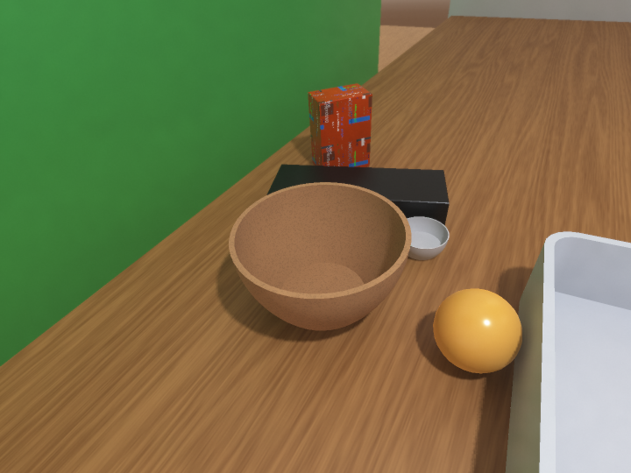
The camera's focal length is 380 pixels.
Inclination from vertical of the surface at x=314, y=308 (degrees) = 8
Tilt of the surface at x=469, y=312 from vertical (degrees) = 65
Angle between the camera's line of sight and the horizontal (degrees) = 40
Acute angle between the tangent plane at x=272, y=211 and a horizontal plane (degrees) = 80
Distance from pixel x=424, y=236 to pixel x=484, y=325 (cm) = 17.8
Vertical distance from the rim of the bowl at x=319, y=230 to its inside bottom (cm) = 8.1
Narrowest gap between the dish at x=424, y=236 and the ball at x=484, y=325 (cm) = 7.8
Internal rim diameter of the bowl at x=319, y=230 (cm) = 15.0
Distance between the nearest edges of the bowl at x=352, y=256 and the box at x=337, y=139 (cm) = 15.4
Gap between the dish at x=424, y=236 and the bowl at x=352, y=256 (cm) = 3.7
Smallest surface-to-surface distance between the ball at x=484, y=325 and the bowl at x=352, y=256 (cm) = 4.0
